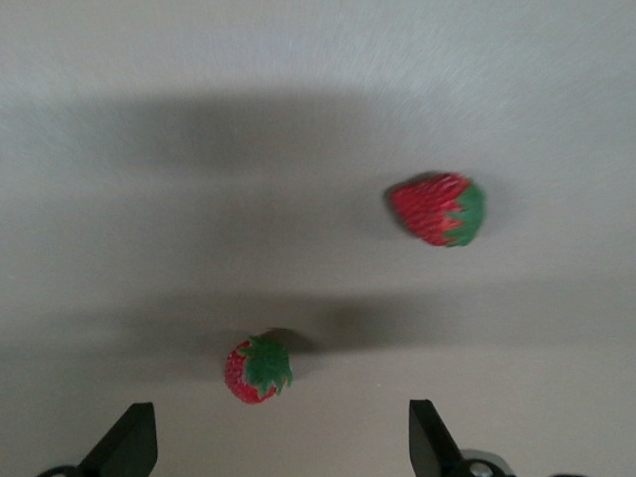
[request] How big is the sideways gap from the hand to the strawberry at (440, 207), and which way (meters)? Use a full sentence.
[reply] The sideways correction needed to align the end effector with the strawberry at (440, 207) is 0.065 meters to the right.
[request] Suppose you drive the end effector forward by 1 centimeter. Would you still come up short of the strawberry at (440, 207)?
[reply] Yes
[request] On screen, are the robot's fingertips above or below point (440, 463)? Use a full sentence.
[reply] The robot's fingertips appear above point (440, 463) in the frame.
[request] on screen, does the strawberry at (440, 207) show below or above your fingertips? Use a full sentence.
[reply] In the picture, the strawberry at (440, 207) is above the fingertips.
